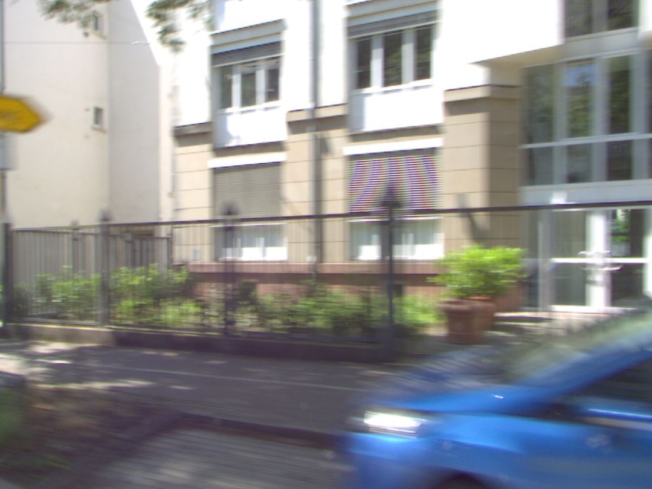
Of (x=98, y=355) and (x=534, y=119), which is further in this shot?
(x=534, y=119)

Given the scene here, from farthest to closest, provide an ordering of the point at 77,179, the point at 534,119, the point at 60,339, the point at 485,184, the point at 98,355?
the point at 77,179, the point at 534,119, the point at 485,184, the point at 60,339, the point at 98,355

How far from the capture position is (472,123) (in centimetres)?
1362

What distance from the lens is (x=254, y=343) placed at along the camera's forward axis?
28.4ft

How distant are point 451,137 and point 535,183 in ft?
7.59

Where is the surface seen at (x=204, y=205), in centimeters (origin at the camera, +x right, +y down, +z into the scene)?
(-331, -102, 1581)

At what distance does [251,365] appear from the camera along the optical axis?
778 cm

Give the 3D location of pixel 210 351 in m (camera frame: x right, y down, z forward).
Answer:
(-1.77, 1.58, 8.90)

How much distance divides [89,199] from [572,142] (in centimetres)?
1749

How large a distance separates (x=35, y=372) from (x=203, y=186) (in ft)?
30.2

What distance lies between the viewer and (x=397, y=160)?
1704 centimetres

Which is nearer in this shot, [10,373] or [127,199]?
[10,373]

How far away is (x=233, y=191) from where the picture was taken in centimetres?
1562

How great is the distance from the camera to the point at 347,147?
14514 mm

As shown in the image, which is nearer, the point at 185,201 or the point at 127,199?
the point at 185,201

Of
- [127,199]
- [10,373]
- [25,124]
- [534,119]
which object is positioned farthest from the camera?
[127,199]

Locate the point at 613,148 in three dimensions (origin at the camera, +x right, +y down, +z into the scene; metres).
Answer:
(7.12, -2.30, 16.56)

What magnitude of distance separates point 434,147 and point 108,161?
1558 centimetres

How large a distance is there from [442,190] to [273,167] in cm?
423

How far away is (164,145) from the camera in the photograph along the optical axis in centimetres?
2362

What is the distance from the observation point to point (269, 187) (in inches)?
601

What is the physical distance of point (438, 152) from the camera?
13948mm

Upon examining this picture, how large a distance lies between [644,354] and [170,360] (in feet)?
21.3
